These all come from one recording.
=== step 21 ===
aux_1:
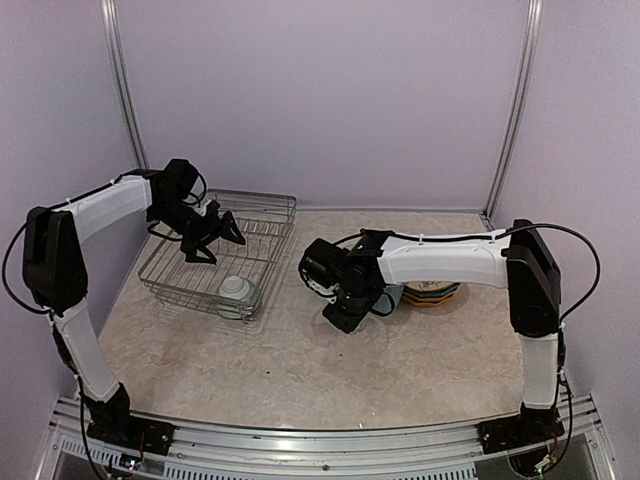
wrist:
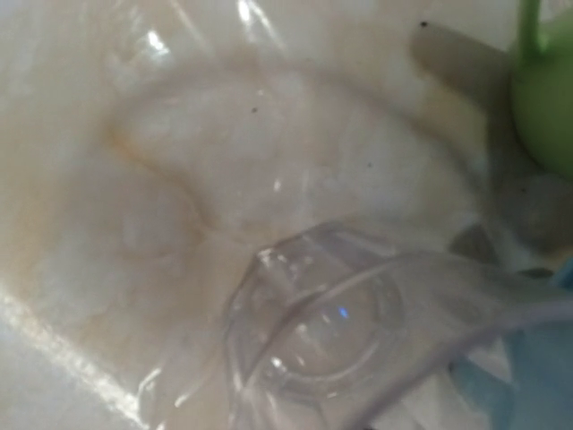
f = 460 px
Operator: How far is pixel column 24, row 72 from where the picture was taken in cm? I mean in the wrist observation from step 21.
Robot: 11.3
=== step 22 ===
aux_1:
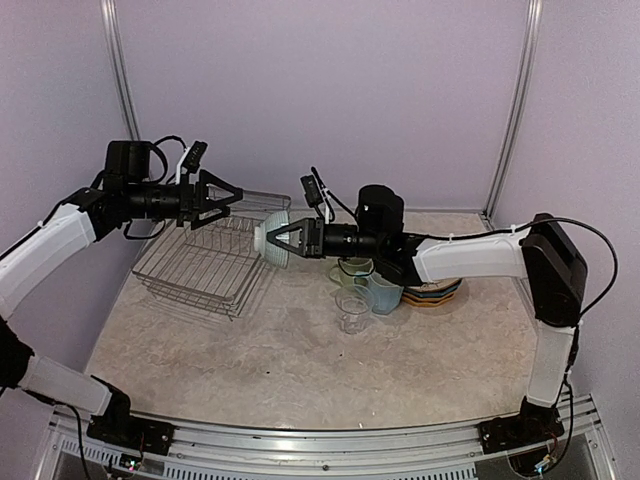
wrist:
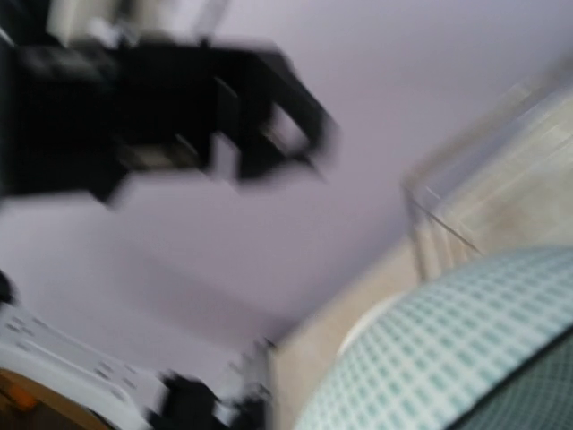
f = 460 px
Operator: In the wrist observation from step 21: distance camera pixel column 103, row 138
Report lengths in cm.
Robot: 12.2
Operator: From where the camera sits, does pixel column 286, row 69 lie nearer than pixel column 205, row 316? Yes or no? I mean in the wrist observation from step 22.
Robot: yes
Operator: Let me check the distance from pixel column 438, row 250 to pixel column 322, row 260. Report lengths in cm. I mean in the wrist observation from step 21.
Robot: 4.6
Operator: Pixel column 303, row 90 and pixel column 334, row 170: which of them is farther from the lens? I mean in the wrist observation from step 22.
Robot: pixel column 334, row 170
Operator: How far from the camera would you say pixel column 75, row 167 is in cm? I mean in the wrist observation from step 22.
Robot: 18.2
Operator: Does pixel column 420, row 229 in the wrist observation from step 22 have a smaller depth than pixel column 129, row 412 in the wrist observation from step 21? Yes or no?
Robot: no
